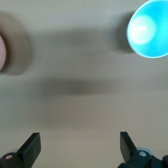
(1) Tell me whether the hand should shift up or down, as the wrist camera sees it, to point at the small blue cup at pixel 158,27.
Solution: up
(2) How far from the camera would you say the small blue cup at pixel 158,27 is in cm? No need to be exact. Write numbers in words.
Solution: twenty-four centimetres
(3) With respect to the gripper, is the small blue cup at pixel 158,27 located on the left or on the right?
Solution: right
